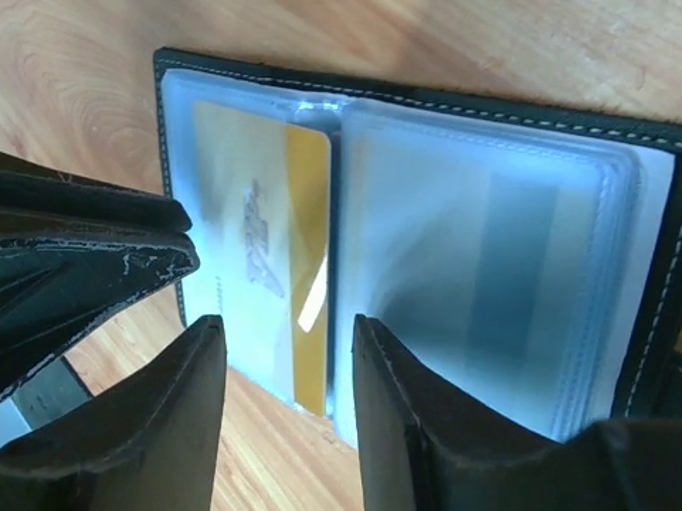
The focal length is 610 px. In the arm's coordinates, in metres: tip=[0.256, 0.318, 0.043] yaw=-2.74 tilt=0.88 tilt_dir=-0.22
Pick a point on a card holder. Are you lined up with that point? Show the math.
Card holder: pixel (521, 215)
Going straight down, the gripper lands at: (318, 301)
Offset right in the picture ≈ 0.051 m
Offset up in the picture ≈ 0.036 m
Picture right, in the arm's axes = (cos(yaw), sin(yaw)) = (cos(-2.74), sin(-2.74)) = (-0.920, -0.391)
Picture up, in the arm's axes = (-sin(yaw), cos(yaw)) = (0.391, -0.920)
Move = offset right × picture right + offset up × picture up = 0.051 × (-0.920, -0.391) + 0.036 × (0.391, -0.920) = (-0.033, -0.053) m
Target = tip + move = (0.256, 0.318) + (-0.033, -0.053) = (0.223, 0.265) m
Distance to move = √((-0.033)² + (-0.053)²) = 0.062 m
Lined up (within 0.02 m)? 0.062 ≥ 0.02, so no
